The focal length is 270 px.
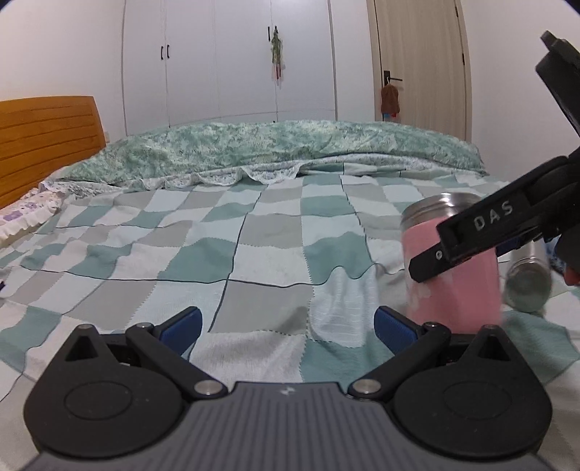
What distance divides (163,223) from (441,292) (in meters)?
0.510

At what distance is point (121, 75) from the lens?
1.609 meters

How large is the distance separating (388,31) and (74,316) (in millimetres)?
2351

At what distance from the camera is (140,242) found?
1.397 feet

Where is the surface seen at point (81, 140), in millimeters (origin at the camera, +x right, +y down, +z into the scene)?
(-1283, -623, 1208)

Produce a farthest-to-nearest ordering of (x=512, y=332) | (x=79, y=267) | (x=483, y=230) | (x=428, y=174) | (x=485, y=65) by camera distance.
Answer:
(x=485, y=65) > (x=428, y=174) > (x=79, y=267) > (x=512, y=332) > (x=483, y=230)

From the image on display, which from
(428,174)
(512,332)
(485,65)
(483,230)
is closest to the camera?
(483,230)

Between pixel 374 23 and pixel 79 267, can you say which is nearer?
pixel 79 267

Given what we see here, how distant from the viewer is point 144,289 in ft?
0.993

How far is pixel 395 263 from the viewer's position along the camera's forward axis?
32.2 centimetres

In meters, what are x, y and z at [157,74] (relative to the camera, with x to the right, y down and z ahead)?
(-1.047, -1.325, 1.645)

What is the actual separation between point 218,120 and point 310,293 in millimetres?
1907

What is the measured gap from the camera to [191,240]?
41.7cm

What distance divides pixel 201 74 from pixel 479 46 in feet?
7.468

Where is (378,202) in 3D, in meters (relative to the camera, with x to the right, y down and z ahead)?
(0.187, -0.084, 0.550)

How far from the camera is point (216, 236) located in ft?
1.385

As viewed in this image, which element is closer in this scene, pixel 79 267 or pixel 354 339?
pixel 354 339

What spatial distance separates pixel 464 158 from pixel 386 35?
4.756 feet

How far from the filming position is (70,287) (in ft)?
0.979

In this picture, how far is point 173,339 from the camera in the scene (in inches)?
4.14

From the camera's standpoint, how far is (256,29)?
1.528 m

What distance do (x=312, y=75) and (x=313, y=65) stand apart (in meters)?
0.080

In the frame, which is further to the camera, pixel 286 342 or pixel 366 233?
pixel 366 233
